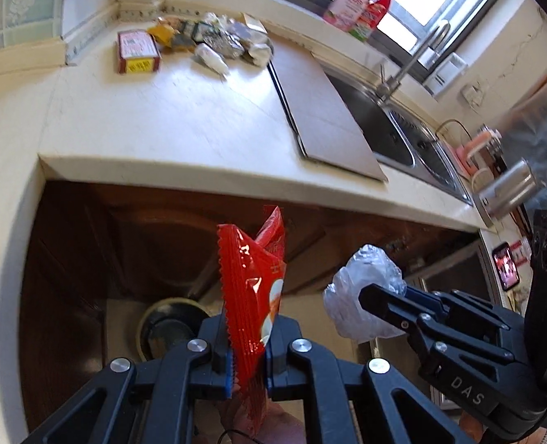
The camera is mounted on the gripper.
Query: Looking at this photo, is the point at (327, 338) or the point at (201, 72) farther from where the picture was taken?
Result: the point at (327, 338)
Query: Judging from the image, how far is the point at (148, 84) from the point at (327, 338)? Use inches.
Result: approximately 46 in
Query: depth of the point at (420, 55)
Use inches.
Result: approximately 23 in
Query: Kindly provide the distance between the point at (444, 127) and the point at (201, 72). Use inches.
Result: approximately 52 in
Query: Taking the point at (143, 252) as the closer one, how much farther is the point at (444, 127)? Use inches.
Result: approximately 27 in
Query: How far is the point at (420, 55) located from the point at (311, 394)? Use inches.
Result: approximately 36 in
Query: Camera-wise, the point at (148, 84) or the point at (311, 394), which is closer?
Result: the point at (311, 394)
